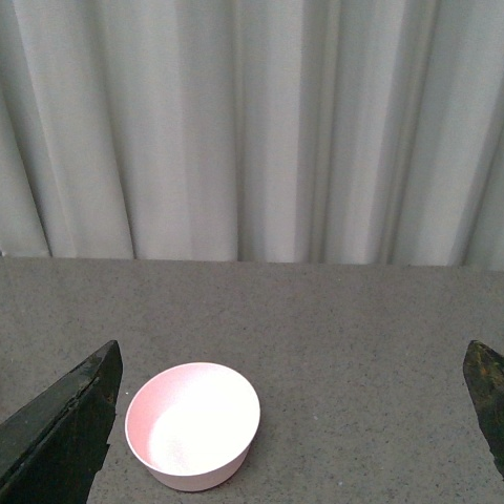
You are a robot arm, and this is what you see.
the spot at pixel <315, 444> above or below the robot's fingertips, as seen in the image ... below
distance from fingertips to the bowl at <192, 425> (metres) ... 0.36
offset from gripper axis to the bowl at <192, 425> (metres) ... left: 0.07, down: 0.29
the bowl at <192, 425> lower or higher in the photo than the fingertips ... lower
